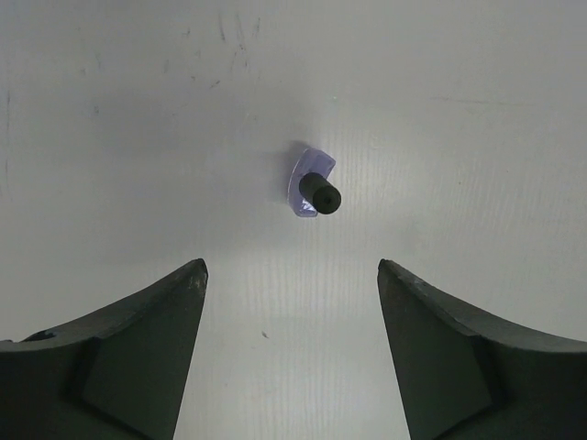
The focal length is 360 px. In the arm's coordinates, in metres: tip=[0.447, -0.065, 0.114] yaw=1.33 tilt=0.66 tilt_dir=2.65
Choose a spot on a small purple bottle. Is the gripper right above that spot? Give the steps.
Small purple bottle: pixel (313, 196)
Going straight down, the gripper lands at: (266, 215)
Gap right in the image: about 0.016 m
Gap up in the image: about 0.023 m
Image right, in the arm's axes = (cos(yaw), sin(yaw)) = (cos(1.33), sin(1.33)) = (0.238, 0.971)
Image up, in the arm's axes = (-sin(yaw), cos(yaw)) = (-0.971, 0.238)
Move = gap right * image right + gap up * image up = 0.016 * (0.238, 0.971) + 0.023 * (-0.971, 0.238) = (-0.019, 0.021) m
Goal = tip + move = (0.447, -0.065) + (-0.019, 0.021) = (0.428, -0.044) m
Length of the move = sqrt((-0.019)^2 + 0.021^2) = 0.028 m
Lined up (within 0.02 m)? 0.028 >= 0.02, so no
